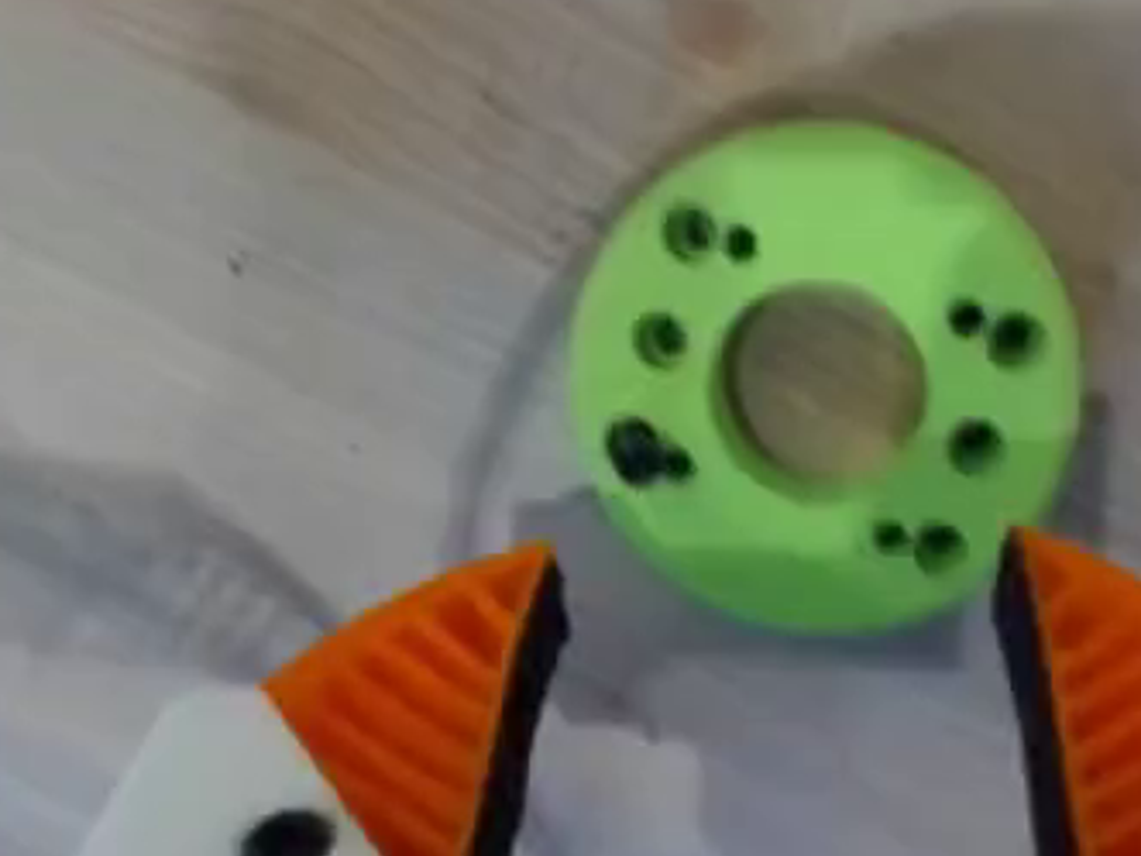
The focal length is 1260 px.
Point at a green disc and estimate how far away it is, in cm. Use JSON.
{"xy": [833, 207], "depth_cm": 21.0}
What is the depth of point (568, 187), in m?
0.235
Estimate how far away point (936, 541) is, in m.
0.226
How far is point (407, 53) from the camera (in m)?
0.234
